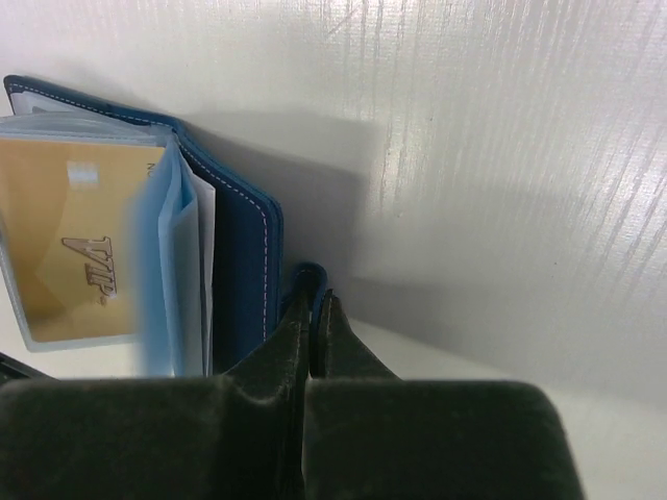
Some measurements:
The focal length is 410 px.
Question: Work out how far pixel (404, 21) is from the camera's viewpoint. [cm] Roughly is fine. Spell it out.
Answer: Ten centimetres.

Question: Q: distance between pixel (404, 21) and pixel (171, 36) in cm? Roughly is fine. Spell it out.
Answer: Eight centimetres.

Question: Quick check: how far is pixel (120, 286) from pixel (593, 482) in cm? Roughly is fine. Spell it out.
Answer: Eighteen centimetres.

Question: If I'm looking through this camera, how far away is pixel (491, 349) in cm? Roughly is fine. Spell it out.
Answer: Thirteen centimetres.

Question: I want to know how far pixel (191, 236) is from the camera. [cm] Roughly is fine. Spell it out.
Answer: Thirteen centimetres.

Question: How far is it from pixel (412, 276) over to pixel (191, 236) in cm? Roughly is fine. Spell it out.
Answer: Seven centimetres.

